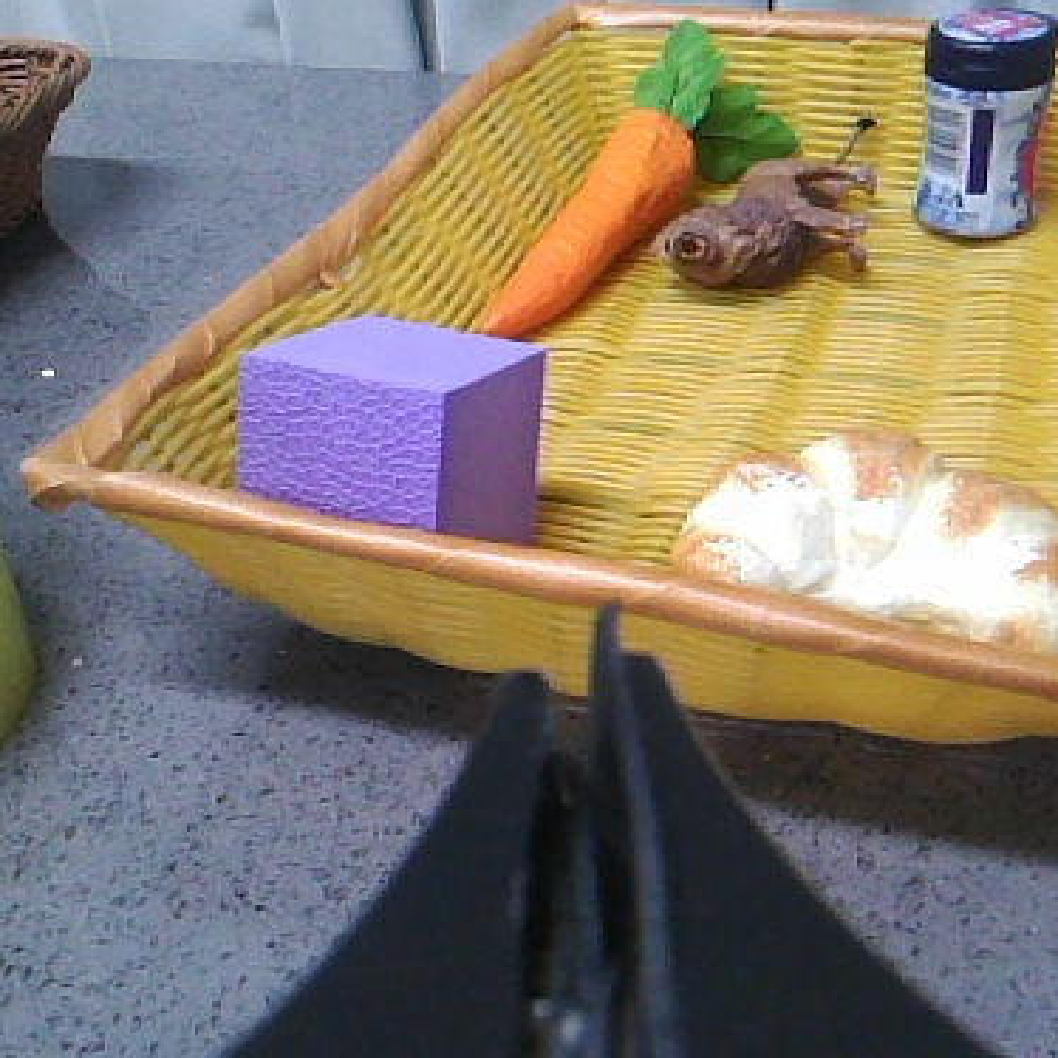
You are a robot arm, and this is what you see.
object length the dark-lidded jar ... 0.085 m
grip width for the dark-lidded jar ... 0.041 m
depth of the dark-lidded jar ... 0.510 m
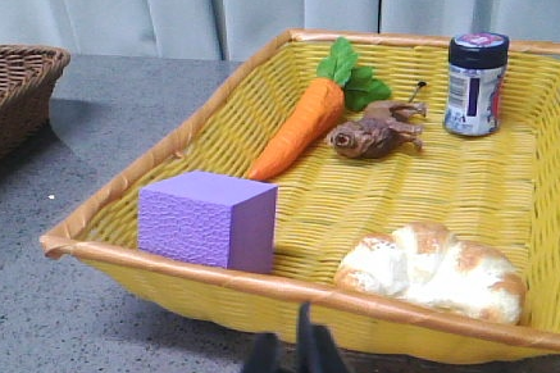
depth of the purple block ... 0.339 m
